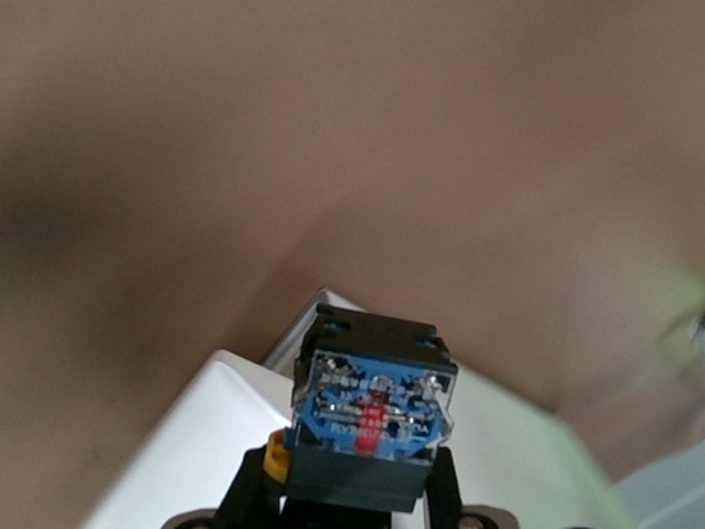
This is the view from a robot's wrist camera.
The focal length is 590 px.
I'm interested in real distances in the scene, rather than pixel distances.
How far is the spot at (x=75, y=351) located from the spot at (x=535, y=196)? Reply in plain English. About 16.4in, straight-line.
From where the camera is, is the spot at (x=634, y=222) the more distant one compared to the button at pixel (x=371, y=399)? Yes or no? Yes.
Next, the distance between the button at pixel (x=371, y=399) and the spot at (x=452, y=184). Reply in plain English. 15.1in or so.
Which is closer to the camera if you compare the spot at (x=610, y=20) and the spot at (x=565, y=461)? Reply in plain English. The closer one is the spot at (x=610, y=20).
How much farther into the scene does the spot at (x=75, y=351) lie than the spot at (x=137, y=52)? Reply in plain English. Roughly 4.1in farther from the camera.
